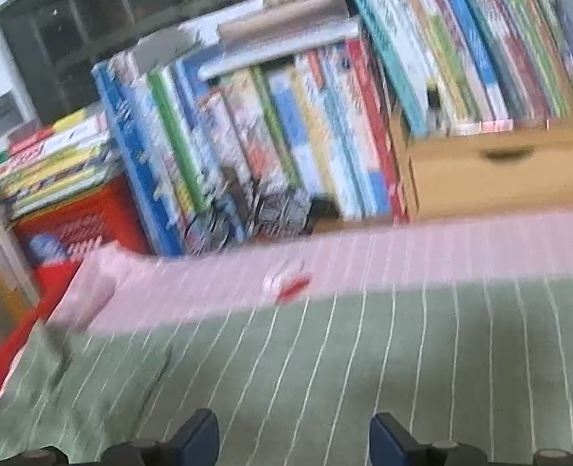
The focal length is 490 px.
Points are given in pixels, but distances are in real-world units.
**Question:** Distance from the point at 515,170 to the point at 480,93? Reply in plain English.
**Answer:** Around 10.5 cm, point to point.

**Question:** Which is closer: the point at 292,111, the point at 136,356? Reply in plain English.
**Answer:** That would be the point at 136,356.

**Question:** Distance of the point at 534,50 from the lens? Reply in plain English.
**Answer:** Roughly 50.7 cm.

